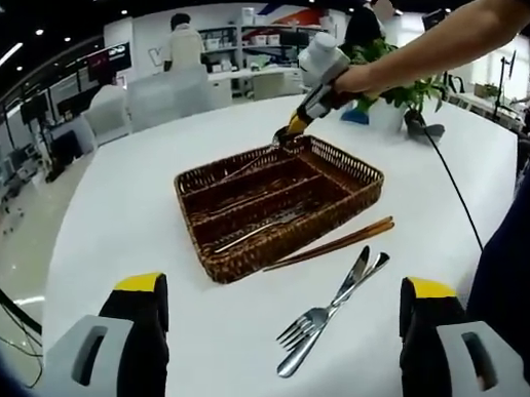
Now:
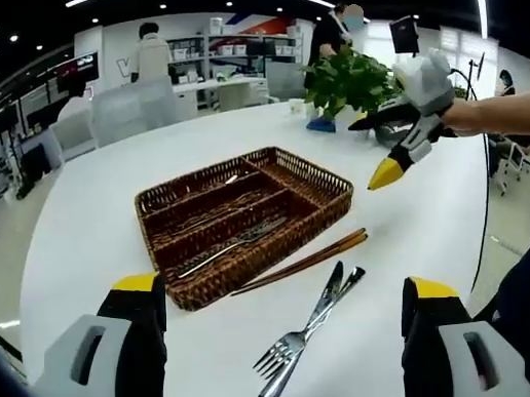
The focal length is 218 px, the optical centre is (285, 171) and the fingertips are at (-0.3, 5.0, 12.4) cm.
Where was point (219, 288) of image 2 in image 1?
[252, 263]
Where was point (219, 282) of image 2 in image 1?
[253, 257]
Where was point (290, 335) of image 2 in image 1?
[314, 311]
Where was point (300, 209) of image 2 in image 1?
[332, 195]
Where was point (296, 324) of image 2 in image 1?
[322, 300]
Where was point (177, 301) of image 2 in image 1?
[211, 273]
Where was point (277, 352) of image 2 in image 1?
[302, 325]
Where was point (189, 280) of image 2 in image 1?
[224, 255]
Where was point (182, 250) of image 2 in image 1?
[219, 227]
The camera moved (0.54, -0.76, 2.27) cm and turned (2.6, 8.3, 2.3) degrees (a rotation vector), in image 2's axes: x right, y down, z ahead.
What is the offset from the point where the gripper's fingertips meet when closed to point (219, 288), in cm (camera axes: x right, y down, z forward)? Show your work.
Same point in image 1: (252, 263)
Lens distortion: too large to triangulate
Estimated depth ≈ 23.4 cm
Right of the camera ≈ -8.2 cm
Down from the camera ≈ 14.6 cm
Offset = (right, down, depth) - fingertips = (-8.2, 14.6, 23.4) - (-0.3, 5.0, 12.4) = (-7.9, 9.6, 11.0) cm
Would the fingertips close on that exact spot? no
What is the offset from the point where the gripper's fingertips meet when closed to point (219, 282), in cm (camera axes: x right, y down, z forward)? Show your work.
Same point in image 1: (253, 257)
Lens distortion: too large to triangulate
Estimated depth ≈ 23.0 cm
Right of the camera ≈ -8.0 cm
Down from the camera ≈ 13.4 cm
Offset = (right, down, depth) - fingertips = (-8.0, 13.4, 23.0) - (-0.3, 5.0, 12.4) = (-7.7, 8.4, 10.6) cm
Would the fingertips close on that exact spot? no
